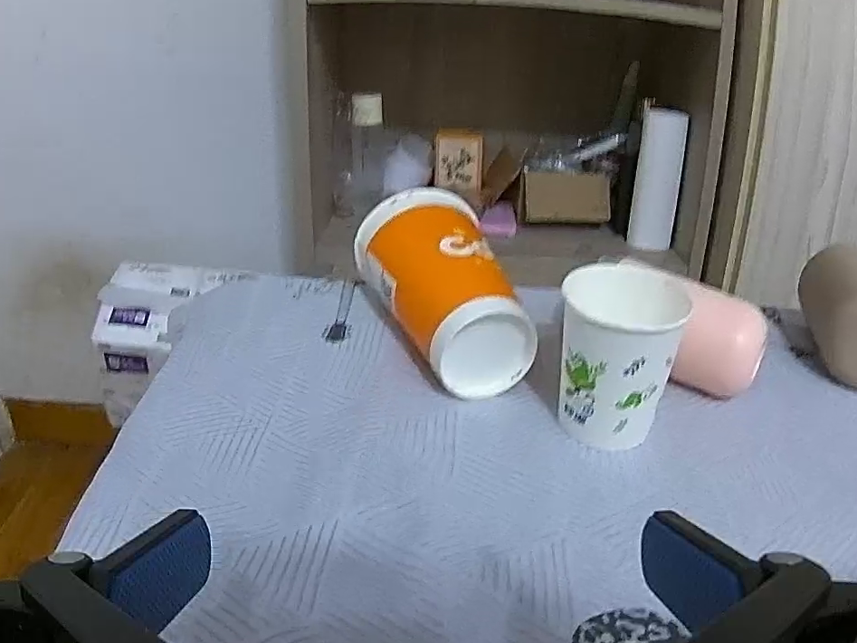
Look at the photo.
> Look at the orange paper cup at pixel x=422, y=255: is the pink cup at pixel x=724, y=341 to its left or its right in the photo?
Right
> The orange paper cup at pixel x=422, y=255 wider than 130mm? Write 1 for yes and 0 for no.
0
